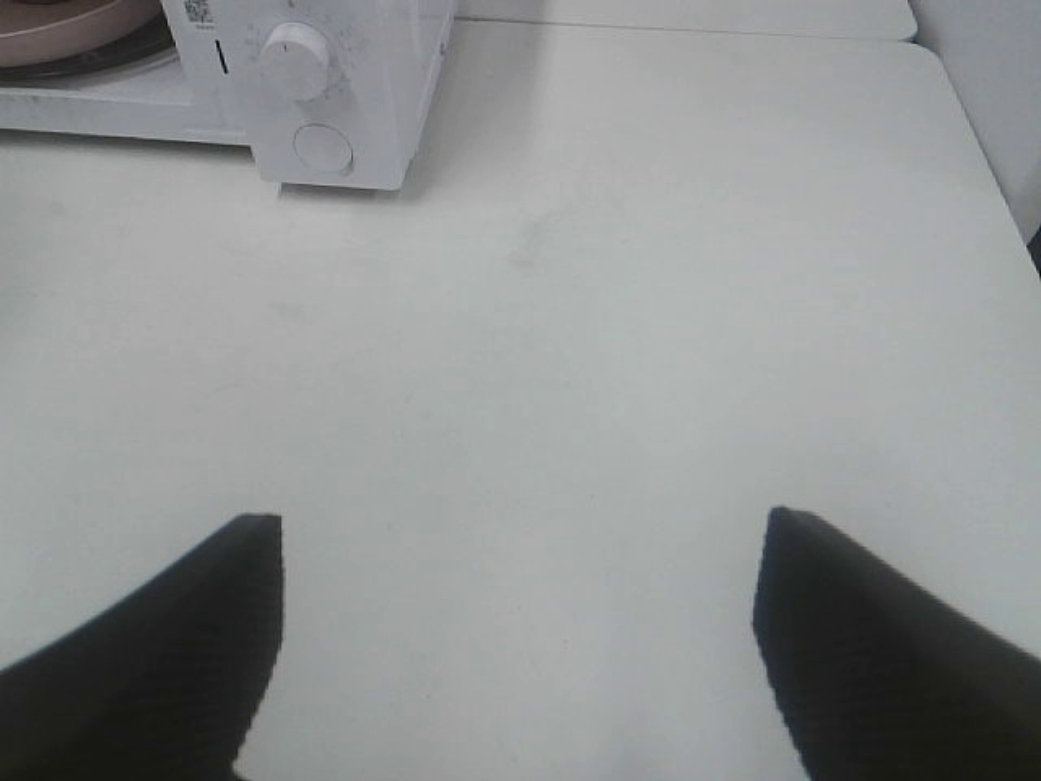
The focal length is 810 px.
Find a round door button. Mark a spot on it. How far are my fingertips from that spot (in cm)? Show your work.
Where the fingertips would meet: pixel (521, 569), depth ≈ 12.0 cm
Round door button: pixel (295, 52), depth ≈ 42.1 cm
Forward = object depth - fingertip depth = 42.1 - 12.0 = 30.1 cm
Right of the fingertips ≈ -11.6 cm
Down from the fingertips ≈ -18.8 cm
Straight-line distance = sqrt(forward^2 + right^2 + down^2) = sqrt(30.1^2 + (-11.6)^2 + (-18.8)^2) = 37.3 cm
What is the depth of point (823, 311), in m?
0.457
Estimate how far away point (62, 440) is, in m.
0.397
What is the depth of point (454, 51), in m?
0.627
